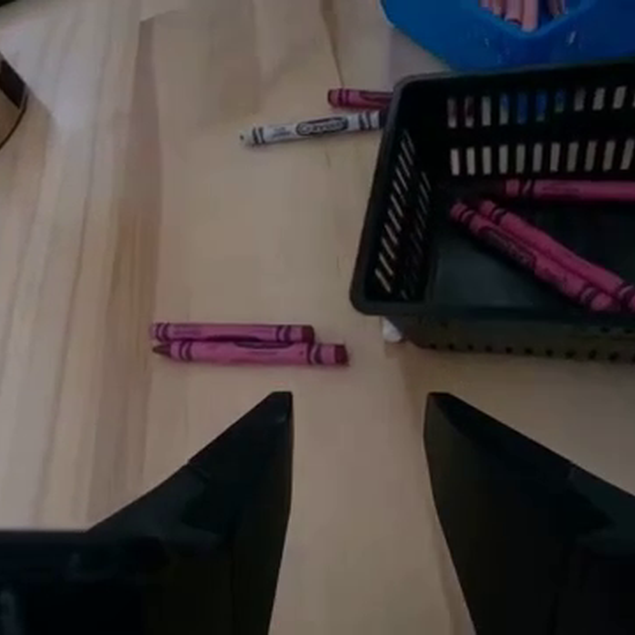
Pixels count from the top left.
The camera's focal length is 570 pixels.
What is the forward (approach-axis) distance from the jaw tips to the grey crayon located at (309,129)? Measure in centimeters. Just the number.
23.1

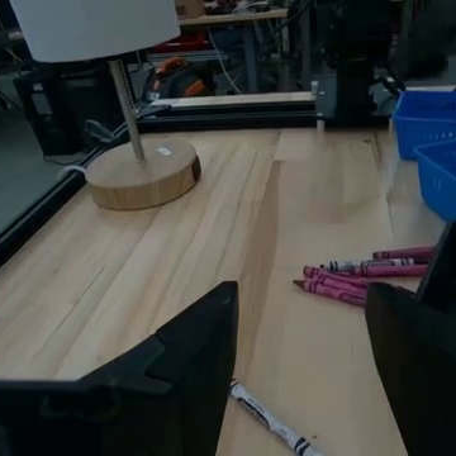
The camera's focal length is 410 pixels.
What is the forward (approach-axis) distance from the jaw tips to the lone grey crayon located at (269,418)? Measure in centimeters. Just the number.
9.9

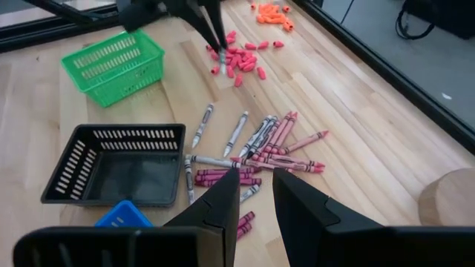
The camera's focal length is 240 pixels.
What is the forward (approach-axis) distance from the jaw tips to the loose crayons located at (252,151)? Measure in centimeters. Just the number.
23.3

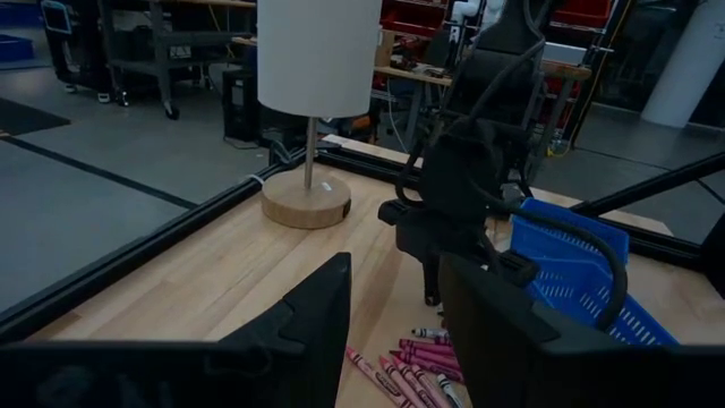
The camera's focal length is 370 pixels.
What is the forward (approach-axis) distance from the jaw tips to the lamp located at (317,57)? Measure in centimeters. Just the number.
37.1

